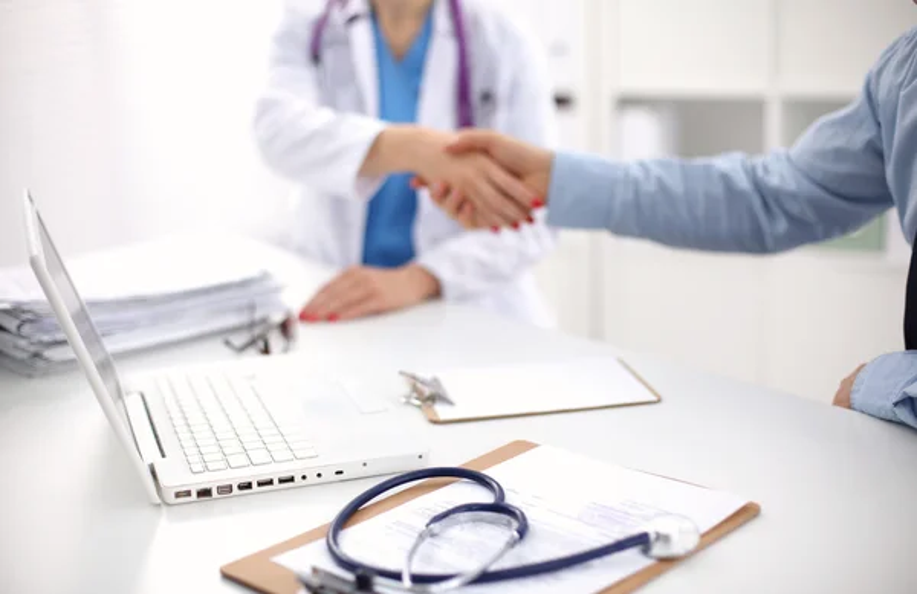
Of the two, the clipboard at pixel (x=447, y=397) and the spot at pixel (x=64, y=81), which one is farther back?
the spot at pixel (x=64, y=81)
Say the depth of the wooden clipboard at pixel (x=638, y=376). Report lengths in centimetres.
approx. 176.2 cm
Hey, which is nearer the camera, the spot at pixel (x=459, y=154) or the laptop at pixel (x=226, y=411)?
the laptop at pixel (x=226, y=411)
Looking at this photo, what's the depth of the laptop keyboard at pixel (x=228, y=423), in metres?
approx. 1.601 m
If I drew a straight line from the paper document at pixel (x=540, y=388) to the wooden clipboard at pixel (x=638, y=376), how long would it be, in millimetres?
approx. 112 mm
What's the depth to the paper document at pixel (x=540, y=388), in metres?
approx. 1.721 m
